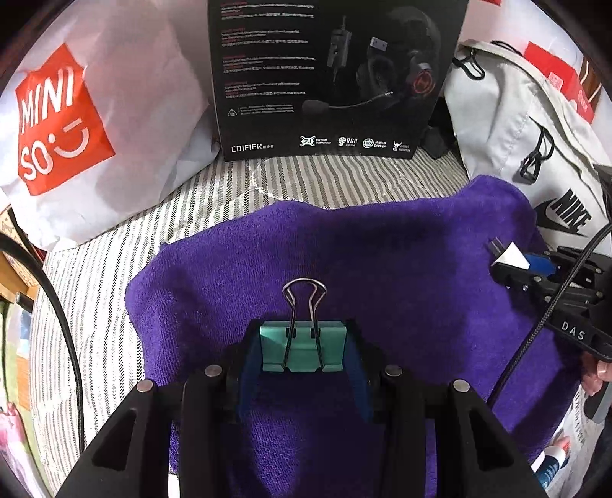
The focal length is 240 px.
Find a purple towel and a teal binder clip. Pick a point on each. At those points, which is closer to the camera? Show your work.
Purple towel: at (406, 268), depth: about 15.0 cm
Teal binder clip: at (296, 346), depth: about 10.6 cm
Depths: 10.6 < 15.0
Answer: teal binder clip
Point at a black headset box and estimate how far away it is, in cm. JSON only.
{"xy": [315, 76], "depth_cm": 14.2}
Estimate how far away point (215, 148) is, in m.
0.191
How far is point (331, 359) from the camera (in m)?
0.109
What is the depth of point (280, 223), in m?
0.124
